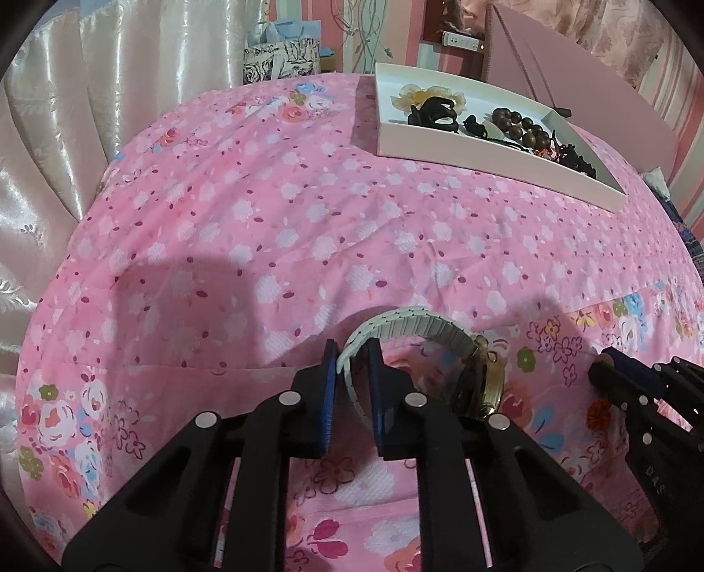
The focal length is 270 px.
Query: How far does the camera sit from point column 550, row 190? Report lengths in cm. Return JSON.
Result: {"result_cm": 21.8}
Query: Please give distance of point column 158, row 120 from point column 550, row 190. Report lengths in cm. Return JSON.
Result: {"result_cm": 51.3}
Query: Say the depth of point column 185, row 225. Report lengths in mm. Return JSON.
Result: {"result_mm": 164}
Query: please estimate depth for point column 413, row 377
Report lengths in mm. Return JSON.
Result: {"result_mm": 122}
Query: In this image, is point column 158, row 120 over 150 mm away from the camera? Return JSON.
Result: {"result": true}
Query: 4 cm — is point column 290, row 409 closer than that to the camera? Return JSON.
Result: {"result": false}
